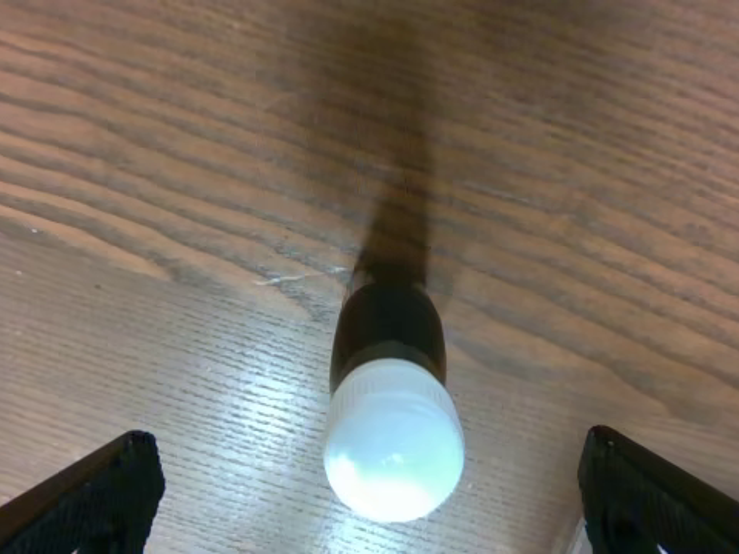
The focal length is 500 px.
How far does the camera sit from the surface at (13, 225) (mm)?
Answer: 205 millimetres
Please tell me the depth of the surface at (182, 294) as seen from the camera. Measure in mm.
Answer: 209 millimetres
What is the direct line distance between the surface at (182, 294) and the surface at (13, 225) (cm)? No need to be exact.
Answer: 8 centimetres
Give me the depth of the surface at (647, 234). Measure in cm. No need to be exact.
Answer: 21 centimetres
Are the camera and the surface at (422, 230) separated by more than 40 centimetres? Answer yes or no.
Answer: No
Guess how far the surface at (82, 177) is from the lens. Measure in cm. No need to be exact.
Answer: 20 centimetres
